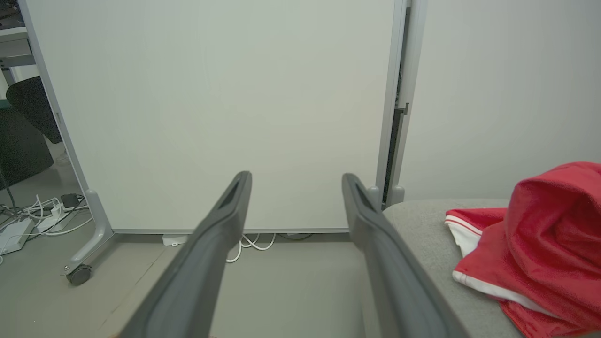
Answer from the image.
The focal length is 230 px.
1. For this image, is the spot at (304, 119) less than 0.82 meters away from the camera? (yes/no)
Yes
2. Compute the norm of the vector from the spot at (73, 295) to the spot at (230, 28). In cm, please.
89.7 centimeters
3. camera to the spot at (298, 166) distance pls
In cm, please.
70.8 centimeters
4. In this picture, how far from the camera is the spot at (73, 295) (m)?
0.654 meters
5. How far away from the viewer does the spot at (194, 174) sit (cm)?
72.7 centimeters
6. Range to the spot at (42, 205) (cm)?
103.4 centimeters
